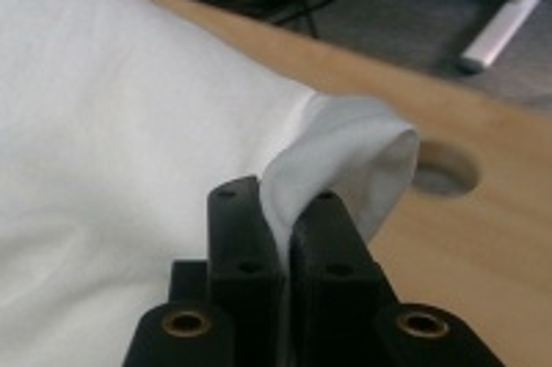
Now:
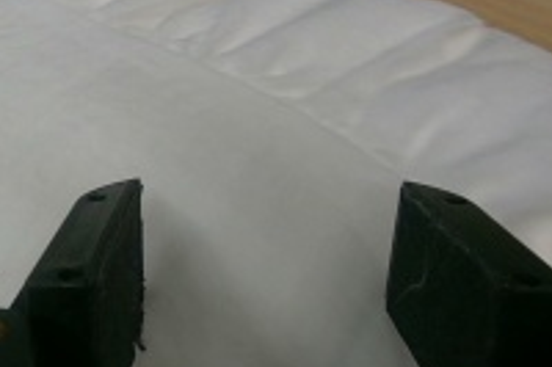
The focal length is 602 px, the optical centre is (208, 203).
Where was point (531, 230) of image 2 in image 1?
hidden
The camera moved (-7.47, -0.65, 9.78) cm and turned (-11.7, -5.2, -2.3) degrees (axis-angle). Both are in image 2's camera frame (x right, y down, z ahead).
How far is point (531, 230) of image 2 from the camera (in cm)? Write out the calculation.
In image 1: hidden, so can't triangulate
Depth ≈ 16.9 cm
